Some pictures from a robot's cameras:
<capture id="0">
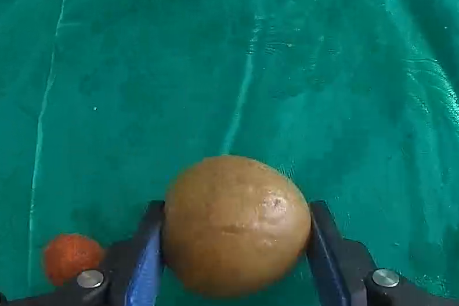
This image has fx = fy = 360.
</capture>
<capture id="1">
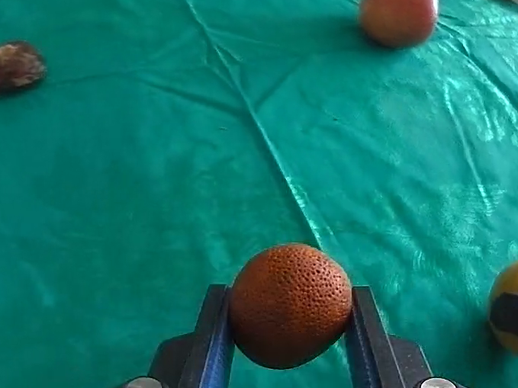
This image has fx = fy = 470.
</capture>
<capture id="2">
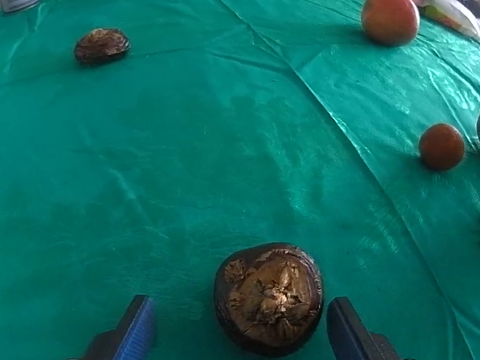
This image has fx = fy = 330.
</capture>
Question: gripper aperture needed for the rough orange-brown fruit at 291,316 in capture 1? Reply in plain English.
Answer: That'd be about 3.1 centimeters.

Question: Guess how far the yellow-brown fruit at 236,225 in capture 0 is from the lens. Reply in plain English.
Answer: Around 9.4 centimeters.

